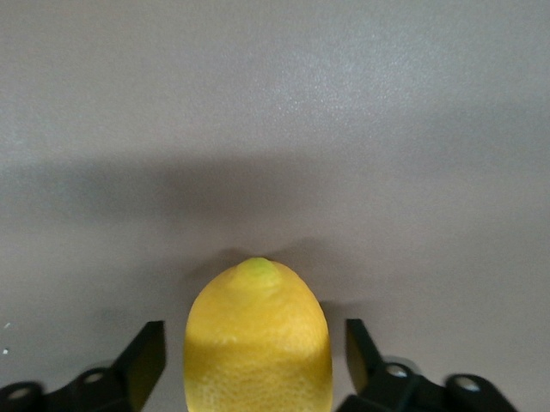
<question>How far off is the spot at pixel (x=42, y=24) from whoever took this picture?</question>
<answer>Seen from the camera, the spot at pixel (x=42, y=24) lies at a depth of 0.14 metres.</answer>
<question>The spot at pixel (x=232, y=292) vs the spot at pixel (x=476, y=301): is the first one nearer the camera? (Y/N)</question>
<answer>Y</answer>
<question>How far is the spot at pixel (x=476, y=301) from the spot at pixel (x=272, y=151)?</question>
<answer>A string stretched from the spot at pixel (x=476, y=301) to the spot at pixel (x=272, y=151) would measure 0.13 metres.</answer>
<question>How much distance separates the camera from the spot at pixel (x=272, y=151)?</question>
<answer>The estimated depth of the spot at pixel (x=272, y=151) from the camera is 0.15 metres.</answer>
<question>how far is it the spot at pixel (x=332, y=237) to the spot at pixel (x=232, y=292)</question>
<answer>The direct distance between the spot at pixel (x=332, y=237) and the spot at pixel (x=232, y=292) works out to 0.06 metres.</answer>
